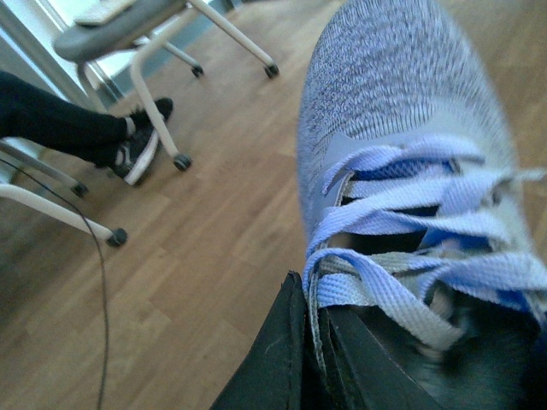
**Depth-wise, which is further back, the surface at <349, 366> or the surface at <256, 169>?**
surface at <256, 169>

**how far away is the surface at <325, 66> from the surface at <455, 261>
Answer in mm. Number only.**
104

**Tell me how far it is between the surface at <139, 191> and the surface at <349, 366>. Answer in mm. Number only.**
1257

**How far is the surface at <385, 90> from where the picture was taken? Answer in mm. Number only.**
124

